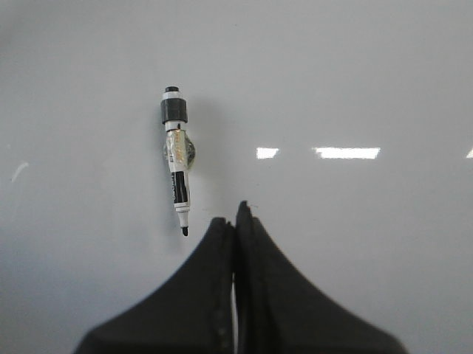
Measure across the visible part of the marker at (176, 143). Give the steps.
True size ≈ 13.9 cm
Opposite edges: (172, 86), (184, 234)
Size in pixels = √((184 − 172)² + (234 − 86)²) = 148 px
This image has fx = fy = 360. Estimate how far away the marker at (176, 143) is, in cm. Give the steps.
Distance = focal length × true size ÷ size in pixels = 360 × 13.9 ÷ 148 = 33.8 cm
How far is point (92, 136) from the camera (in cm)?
36.3
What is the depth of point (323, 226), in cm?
35.3
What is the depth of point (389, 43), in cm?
36.9
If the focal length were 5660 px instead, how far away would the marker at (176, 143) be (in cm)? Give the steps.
Distance = focal length × true size ÷ size in pixels = 5660 × 13.9 ÷ 148 = 531.6 cm
